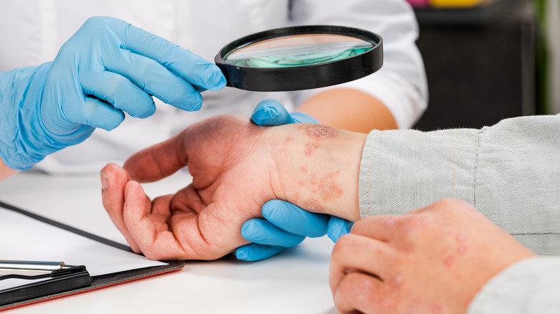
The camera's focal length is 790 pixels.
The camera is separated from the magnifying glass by 0.465 m.
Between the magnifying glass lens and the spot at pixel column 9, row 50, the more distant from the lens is the spot at pixel column 9, row 50.
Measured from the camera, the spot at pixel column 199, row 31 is 0.625 m away.
